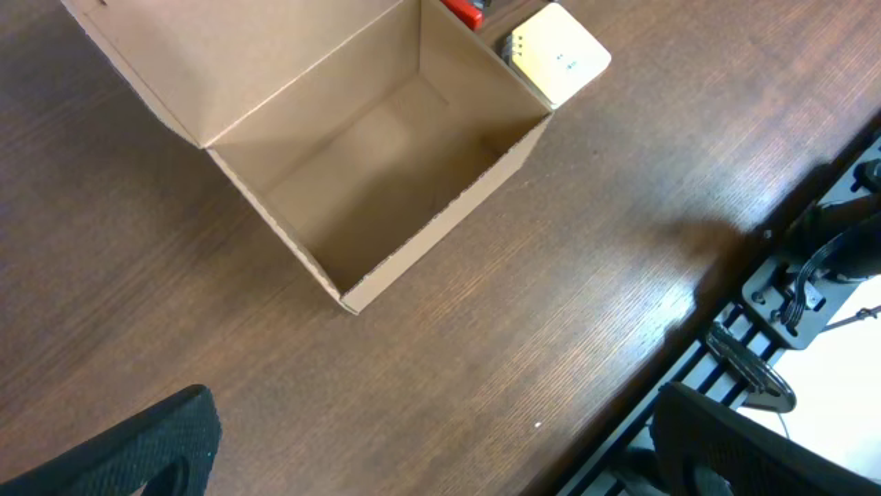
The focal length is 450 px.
The left/right displacement of the yellow notepad relative to the tool tip is 11.1cm to the right.
For the fingertips to be even with the yellow notepad, the arm must advance 38.1cm.
In the gripper's frame, the yellow notepad sits relative to its pointing line, up or down, at 5.0cm up.
